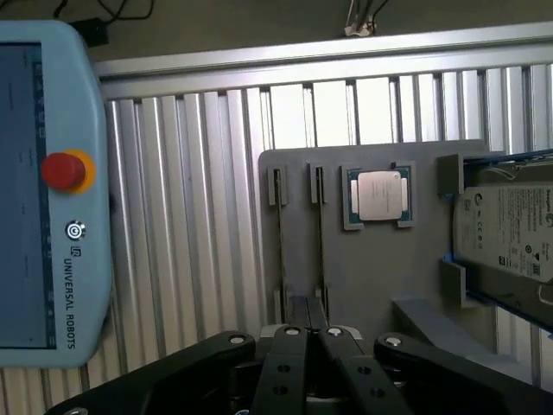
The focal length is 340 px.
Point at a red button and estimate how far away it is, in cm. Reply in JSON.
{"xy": [62, 169], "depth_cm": 26.2}
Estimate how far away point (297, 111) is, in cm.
31.4
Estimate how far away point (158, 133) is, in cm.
31.9
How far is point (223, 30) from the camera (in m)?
1.122
